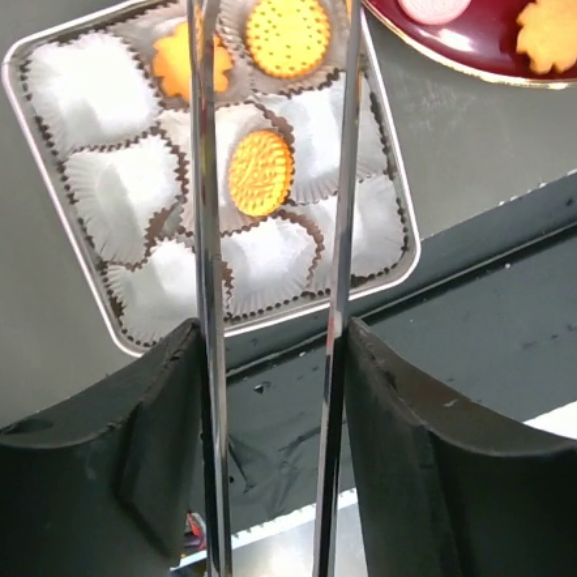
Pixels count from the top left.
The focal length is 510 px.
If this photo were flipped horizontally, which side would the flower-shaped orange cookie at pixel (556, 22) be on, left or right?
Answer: Left.
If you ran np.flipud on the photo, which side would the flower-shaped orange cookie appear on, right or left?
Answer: Right.
